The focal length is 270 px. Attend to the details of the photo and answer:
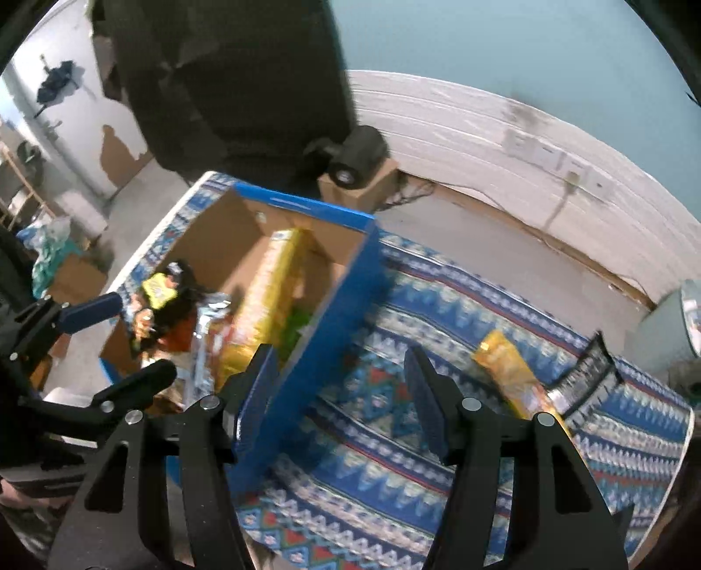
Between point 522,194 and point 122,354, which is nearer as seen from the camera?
point 122,354

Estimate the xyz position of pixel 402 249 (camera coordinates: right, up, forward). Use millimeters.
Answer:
(82, 45, 342)

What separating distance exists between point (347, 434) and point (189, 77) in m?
0.66

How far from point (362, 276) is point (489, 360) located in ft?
0.51

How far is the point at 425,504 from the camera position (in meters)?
0.20

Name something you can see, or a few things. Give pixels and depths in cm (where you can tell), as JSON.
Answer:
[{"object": "long yellow bag", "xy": [512, 372], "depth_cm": 22.3}, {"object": "dark packet", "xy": [587, 377]}, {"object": "patterned cloth", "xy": [394, 482], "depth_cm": 21.7}]

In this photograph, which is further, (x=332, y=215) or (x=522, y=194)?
(x=522, y=194)

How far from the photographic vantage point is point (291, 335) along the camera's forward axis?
0.26 m

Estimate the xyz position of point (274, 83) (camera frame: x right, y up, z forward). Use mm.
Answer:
(-160, 496, 520)

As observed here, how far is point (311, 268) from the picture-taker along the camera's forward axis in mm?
370

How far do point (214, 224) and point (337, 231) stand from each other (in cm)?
17.9

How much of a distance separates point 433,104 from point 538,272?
584 mm

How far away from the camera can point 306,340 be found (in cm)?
20.2

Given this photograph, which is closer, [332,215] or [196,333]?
[196,333]

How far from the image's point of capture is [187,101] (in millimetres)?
405

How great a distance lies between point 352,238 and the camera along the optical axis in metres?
0.29

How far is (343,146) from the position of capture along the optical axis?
30.28 inches

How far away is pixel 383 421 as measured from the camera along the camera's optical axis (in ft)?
0.80
